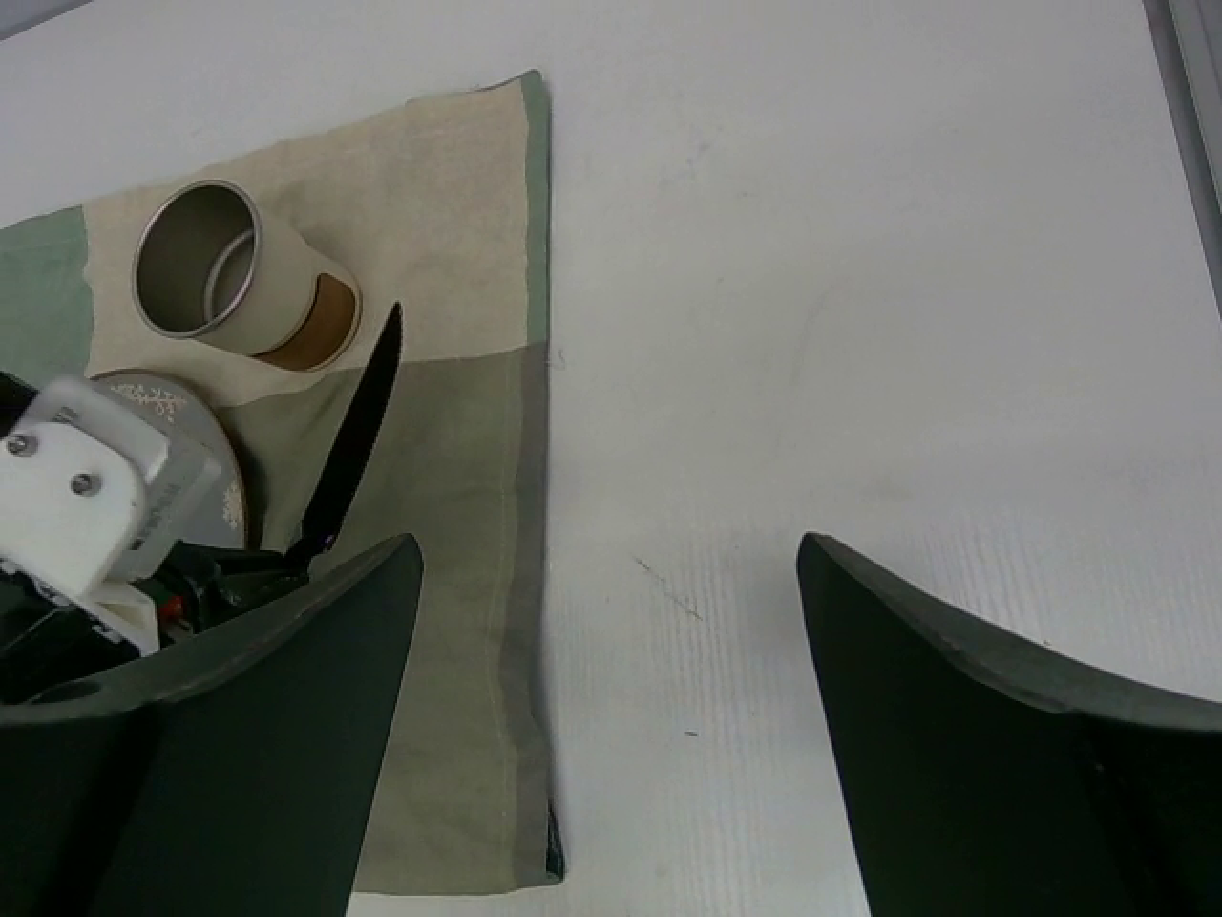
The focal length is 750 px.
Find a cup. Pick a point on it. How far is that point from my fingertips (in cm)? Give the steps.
Where the fingertips would meet: pixel (605, 556), depth ≈ 14.9 cm
Cup: pixel (287, 287), depth ≈ 35.3 cm
Forward = object depth - fingertip depth = 35.3 - 14.9 = 20.4 cm
Right of the fingertips ≈ -15.4 cm
Down from the fingertips ≈ -10.4 cm
Distance = sqrt(forward^2 + right^2 + down^2) = sqrt(20.4^2 + (-15.4)^2 + (-10.4)^2) = 27.6 cm
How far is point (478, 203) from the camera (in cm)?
39.0
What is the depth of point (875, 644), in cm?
10.7
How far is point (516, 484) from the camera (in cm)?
35.9
